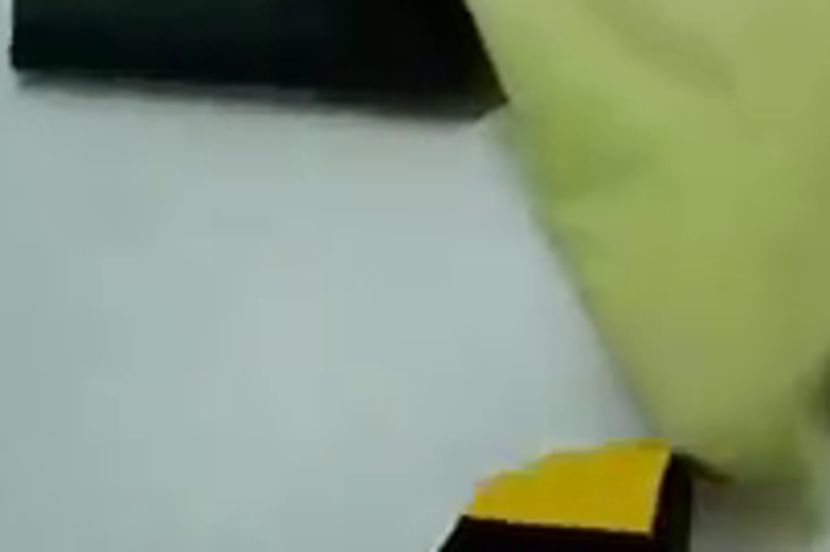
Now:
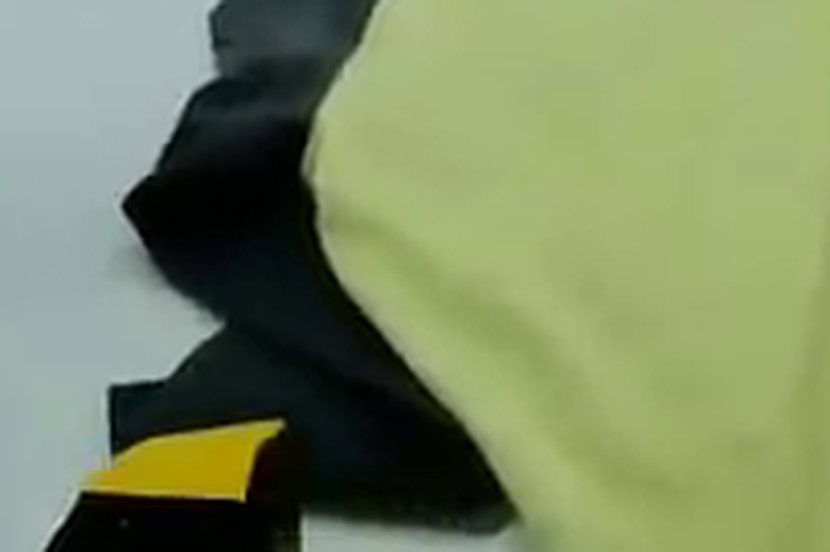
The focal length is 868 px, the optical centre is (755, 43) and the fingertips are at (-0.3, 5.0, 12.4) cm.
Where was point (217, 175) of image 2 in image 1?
out of view
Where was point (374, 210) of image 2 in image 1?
out of view
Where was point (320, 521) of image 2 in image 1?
[253, 105]
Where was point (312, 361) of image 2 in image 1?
out of view
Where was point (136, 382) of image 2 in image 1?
out of view
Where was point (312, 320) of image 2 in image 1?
out of view
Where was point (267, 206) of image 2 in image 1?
out of view
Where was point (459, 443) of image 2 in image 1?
out of view
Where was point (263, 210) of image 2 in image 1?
out of view
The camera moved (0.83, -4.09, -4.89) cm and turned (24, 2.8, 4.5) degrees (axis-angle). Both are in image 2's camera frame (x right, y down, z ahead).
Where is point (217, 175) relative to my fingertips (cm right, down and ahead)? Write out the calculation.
Match in image 1: out of view, so can't triangulate
Depth by eye ≈ 23.4 cm
Right of the camera ≈ -17.0 cm
Down from the camera ≈ 4.2 cm
From the fingertips = (right, down, depth) - fingertips = (-17.0, 4.2, 23.4) - (-0.3, 5.0, 12.4) = (-16.7, -0.8, 11.0) cm
Between the fingers? no
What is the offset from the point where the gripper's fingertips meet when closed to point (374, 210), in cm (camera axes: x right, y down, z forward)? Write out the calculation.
Match in image 1: out of view, so can't triangulate
Depth by eye ≈ 25.0 cm
Right of the camera ≈ -12.0 cm
Down from the camera ≈ 5.2 cm
From the fingertips = (right, down, depth) - fingertips = (-12.0, 5.2, 25.0) - (-0.3, 5.0, 12.4) = (-11.7, 0.2, 12.6) cm
Between the fingers? no
